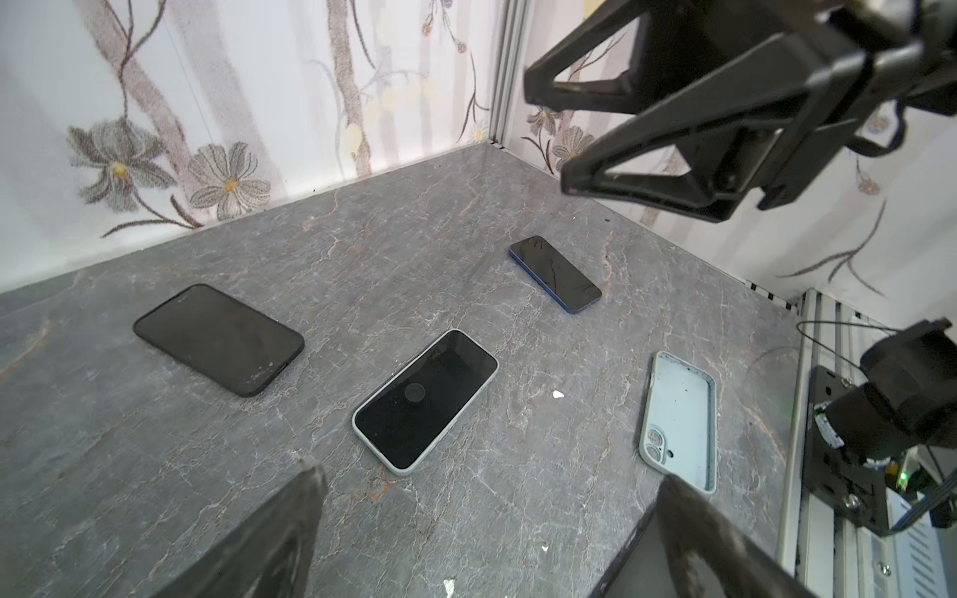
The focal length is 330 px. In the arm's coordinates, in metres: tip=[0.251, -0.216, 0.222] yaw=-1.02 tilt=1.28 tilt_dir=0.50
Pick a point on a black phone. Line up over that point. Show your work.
Black phone: at (204, 329)
Going straight down, the gripper lands: below the image
Gap right in the image ≈ -0.260 m
Gap up in the image ≈ 0.195 m
Image right, in the arm's axes = (cos(yaw), sin(yaw)) = (cos(-1.02), sin(-1.02)) = (0.523, -0.852)
Image up, in the arm's axes = (-sin(yaw), cos(yaw)) = (0.852, 0.523)
Move = gap right · image right + gap up · image up = -0.260 · (0.523, -0.852) + 0.195 · (0.852, 0.523) = (0.030, 0.324) m
Goal = tip + move = (0.251, -0.216) + (0.030, 0.324) = (0.281, 0.108) m
Distance to move = √(0.030² + 0.324²) = 0.325 m
Lined up before the move (within 0.02 m)? 0.325 ≥ 0.02, so no
